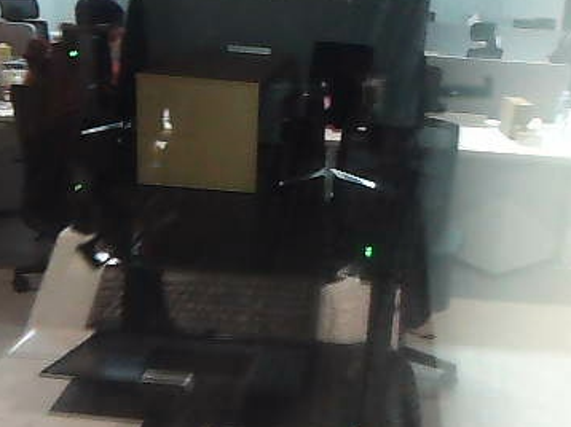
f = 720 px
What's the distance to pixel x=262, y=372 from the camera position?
124.1 centimetres
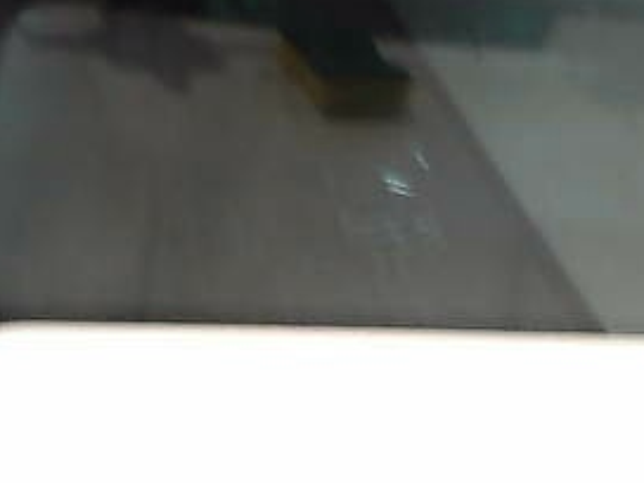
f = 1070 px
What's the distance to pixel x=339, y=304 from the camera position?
50.1 centimetres
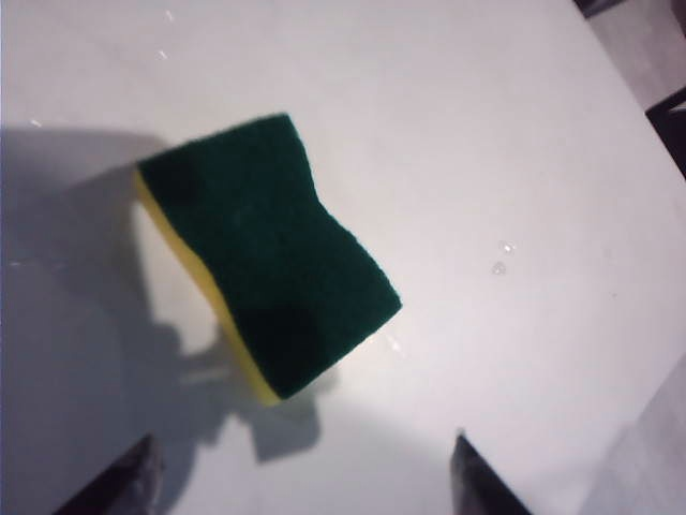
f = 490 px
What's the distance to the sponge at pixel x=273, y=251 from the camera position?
19.6 centimetres
